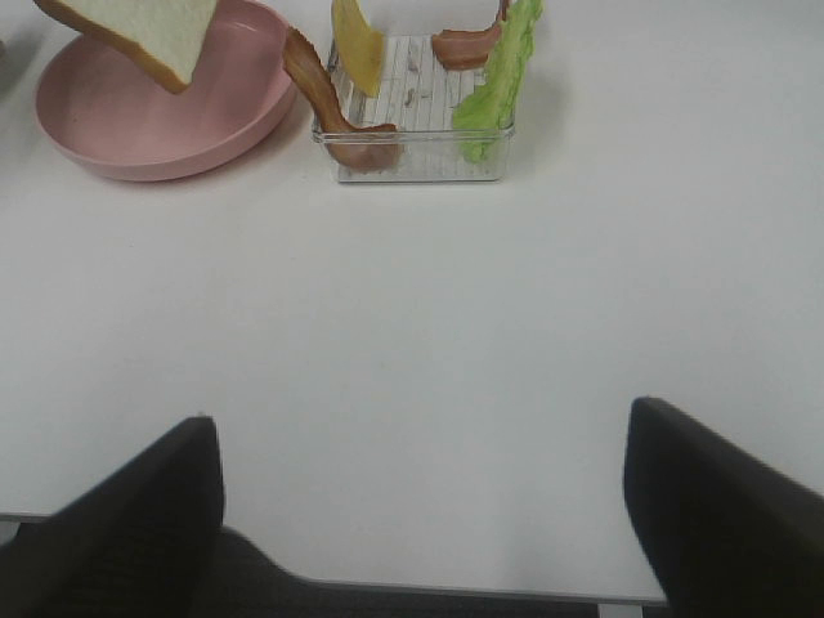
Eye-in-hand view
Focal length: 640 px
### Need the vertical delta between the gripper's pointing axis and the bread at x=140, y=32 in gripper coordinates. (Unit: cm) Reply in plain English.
The vertical component of the bread at x=140, y=32's offset from the gripper axis, in the wrist image, is 7.5 cm up.

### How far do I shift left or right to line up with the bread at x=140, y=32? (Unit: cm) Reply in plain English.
Relative to the jaws, the side-to-side position of the bread at x=140, y=32 is 15.7 cm left.

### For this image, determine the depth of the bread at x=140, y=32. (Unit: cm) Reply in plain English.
The bread at x=140, y=32 has a depth from the camera of 39.3 cm.

